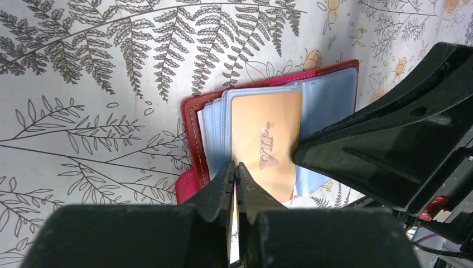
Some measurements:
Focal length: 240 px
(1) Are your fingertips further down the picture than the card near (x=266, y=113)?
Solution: yes
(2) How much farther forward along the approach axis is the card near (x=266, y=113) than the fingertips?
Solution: 27 mm
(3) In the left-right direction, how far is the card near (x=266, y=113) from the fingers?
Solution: 21 mm to the right
